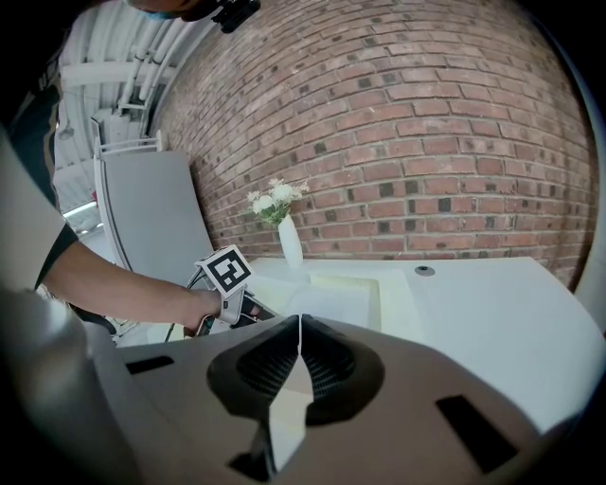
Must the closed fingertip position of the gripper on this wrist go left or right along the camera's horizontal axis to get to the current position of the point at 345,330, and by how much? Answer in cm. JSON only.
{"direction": "right", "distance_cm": 3.3}

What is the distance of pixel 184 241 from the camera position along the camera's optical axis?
672 mm

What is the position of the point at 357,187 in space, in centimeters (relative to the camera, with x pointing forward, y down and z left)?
(42.1, -17.8, -17.3)

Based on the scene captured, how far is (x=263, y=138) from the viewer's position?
1.610 ft

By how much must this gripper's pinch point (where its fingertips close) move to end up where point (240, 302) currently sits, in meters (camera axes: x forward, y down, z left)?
(0.083, 0.033, 0.083)

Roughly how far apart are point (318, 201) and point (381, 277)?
329 mm

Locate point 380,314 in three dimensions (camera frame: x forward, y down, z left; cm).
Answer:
(19.3, 11.2, -12.0)

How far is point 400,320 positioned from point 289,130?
0.615 metres

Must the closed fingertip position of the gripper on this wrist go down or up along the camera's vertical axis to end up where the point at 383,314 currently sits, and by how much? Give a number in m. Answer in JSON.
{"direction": "down", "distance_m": 0.055}

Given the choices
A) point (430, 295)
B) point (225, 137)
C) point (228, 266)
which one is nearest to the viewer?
point (228, 266)

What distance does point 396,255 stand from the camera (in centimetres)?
43.5

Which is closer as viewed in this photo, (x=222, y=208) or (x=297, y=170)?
(x=297, y=170)

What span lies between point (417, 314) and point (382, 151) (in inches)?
16.62

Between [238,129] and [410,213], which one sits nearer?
[410,213]

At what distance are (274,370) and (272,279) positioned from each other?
1.363ft

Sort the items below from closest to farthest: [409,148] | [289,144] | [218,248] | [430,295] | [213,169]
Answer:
[430,295], [409,148], [289,144], [213,169], [218,248]

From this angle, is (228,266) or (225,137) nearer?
(228,266)

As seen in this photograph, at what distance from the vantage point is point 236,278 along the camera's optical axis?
0.646 ft

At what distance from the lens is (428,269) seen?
1.092ft

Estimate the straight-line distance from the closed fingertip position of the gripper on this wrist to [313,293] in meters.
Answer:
0.276

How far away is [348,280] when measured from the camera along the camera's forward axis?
330 millimetres

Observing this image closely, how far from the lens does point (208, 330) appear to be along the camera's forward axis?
17.3cm

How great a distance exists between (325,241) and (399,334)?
41.6 centimetres

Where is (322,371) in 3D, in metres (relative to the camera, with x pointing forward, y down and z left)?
(0.071, 0.080, -0.012)

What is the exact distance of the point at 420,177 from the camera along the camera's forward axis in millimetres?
323

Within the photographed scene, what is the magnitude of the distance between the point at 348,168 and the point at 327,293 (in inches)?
14.98

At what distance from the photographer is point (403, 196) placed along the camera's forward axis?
366mm
